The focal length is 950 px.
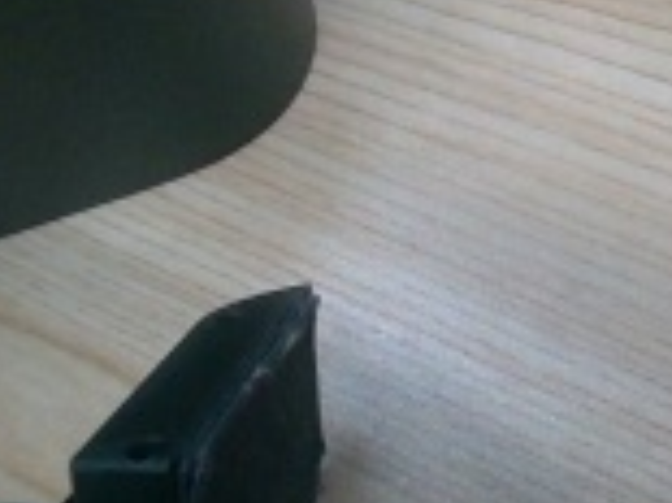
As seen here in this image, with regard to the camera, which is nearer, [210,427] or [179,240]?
[210,427]

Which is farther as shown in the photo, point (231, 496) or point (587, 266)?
point (587, 266)

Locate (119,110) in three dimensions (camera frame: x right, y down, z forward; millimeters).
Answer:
(-26, -17, 125)

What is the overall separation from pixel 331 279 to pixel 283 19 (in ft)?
0.123

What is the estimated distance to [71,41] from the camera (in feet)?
0.379

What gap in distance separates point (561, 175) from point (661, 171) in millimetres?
14

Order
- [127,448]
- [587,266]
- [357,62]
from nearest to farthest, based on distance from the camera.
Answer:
[127,448], [587,266], [357,62]

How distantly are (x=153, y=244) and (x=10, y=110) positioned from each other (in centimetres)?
2.3

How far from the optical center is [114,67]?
0.394 ft

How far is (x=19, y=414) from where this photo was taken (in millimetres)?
120

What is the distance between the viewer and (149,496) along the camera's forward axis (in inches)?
2.59

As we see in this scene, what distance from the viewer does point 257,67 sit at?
132 millimetres

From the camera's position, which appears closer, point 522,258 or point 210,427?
point 210,427

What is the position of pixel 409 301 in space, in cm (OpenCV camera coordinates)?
(1.0, 0.6, 12.0)

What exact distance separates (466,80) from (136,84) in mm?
46

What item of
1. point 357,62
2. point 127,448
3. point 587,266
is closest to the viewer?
point 127,448

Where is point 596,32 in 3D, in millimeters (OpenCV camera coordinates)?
(39, -33, 139)

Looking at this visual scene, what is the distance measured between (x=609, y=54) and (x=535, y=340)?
4.9cm

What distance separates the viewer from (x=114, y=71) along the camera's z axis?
0.395 ft

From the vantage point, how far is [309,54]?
14.4cm

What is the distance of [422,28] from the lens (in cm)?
14.5

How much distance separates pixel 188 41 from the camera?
0.123 metres
